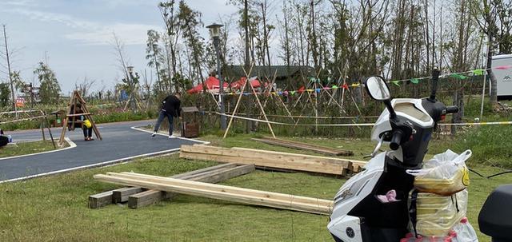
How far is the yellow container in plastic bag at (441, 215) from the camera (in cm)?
247.1
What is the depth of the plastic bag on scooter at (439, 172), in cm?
242.0
